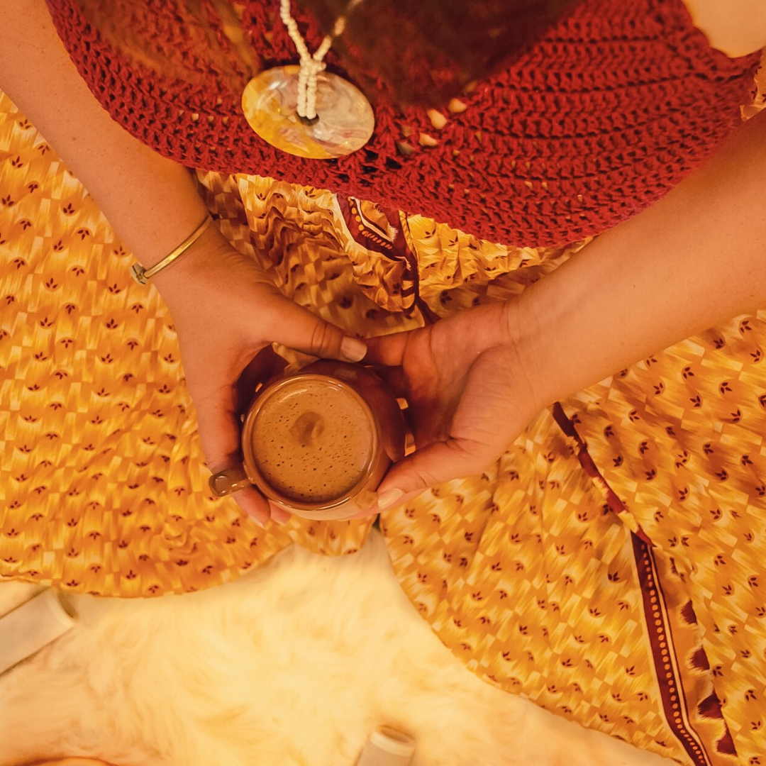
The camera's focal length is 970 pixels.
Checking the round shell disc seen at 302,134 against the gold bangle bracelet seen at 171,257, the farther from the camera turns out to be the gold bangle bracelet.
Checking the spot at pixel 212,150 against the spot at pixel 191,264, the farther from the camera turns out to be the spot at pixel 191,264.
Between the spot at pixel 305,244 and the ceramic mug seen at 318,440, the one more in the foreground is the ceramic mug seen at 318,440.
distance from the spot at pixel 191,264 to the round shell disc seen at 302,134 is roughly 170 millimetres
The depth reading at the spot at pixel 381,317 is 623 millimetres.
